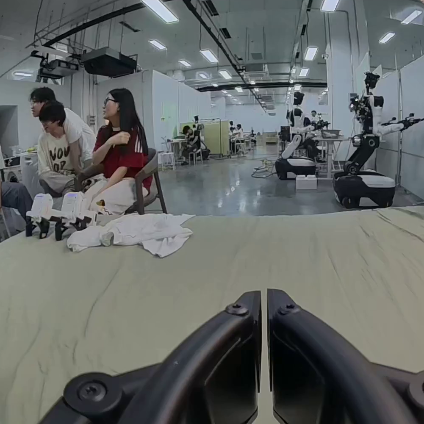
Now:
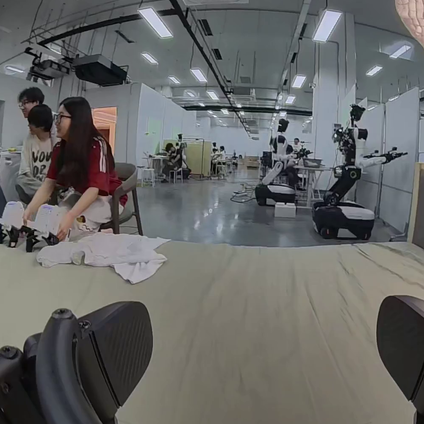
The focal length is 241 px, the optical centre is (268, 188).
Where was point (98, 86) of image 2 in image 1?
[109, 78]
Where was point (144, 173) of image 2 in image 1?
[164, 158]
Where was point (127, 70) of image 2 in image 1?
[136, 58]
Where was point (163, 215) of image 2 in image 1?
[186, 197]
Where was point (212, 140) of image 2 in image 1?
[228, 119]
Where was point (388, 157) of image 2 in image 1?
[405, 124]
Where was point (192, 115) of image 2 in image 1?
[206, 96]
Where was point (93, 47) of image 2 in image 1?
[99, 40]
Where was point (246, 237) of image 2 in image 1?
[269, 211]
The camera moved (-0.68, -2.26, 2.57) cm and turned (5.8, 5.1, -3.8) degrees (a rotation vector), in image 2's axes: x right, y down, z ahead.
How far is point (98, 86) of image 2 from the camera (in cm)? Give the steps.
Match in image 1: (109, 78)
Lens distortion: too large to triangulate
Depth ≈ 603.9 cm
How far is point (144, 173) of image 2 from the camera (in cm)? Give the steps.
Match in image 1: (164, 158)
Lens distortion: too large to triangulate
Depth ≈ 591.0 cm
